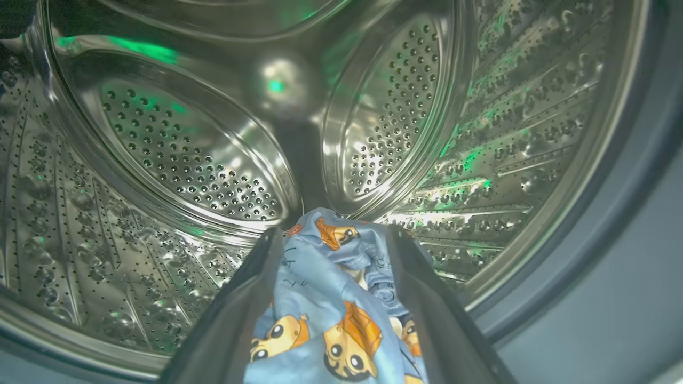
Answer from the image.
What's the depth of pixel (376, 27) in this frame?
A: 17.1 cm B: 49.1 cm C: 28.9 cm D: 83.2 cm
C
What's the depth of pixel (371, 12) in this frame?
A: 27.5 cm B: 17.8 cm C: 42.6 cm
A
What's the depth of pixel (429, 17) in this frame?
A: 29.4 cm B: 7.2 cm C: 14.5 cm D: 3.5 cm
A
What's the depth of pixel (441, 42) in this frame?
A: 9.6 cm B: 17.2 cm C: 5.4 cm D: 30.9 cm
D
